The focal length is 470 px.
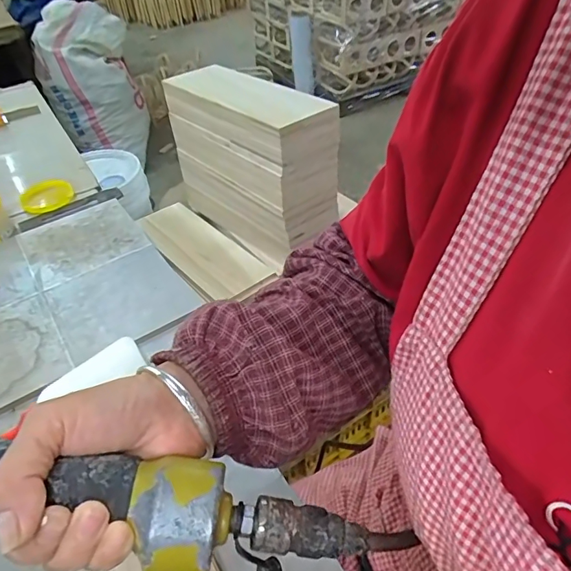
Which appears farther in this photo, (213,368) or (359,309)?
(359,309)

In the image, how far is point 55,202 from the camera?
0.73 m

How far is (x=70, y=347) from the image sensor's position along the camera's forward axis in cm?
50.5

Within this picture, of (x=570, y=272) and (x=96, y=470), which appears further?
(x=96, y=470)

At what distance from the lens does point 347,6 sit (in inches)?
85.41

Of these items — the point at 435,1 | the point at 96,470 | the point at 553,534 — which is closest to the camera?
the point at 553,534

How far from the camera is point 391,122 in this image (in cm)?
260.0

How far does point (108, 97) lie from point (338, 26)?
3.641 ft

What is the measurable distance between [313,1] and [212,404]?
2537 millimetres

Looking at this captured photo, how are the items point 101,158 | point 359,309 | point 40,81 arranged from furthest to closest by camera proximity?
point 40,81 > point 101,158 > point 359,309

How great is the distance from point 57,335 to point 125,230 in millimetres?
195

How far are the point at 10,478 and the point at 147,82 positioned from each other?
2.76m

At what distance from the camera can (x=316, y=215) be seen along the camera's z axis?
0.67 metres

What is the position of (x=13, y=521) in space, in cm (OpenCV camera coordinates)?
(-11.2, 9.7, 19.2)

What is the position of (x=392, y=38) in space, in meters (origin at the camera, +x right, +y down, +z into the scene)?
(0.554, -1.276, 2.416)

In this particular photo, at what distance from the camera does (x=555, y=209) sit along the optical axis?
0.586 ft

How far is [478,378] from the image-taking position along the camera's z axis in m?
0.19

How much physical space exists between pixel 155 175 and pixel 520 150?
2079mm

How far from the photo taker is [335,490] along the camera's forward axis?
0.44 meters

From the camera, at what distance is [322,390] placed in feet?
0.95

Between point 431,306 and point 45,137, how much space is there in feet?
3.39

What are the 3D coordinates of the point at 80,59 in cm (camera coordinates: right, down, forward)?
(-80.6, -89.0, 184.0)

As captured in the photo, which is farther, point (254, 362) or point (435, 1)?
point (435, 1)
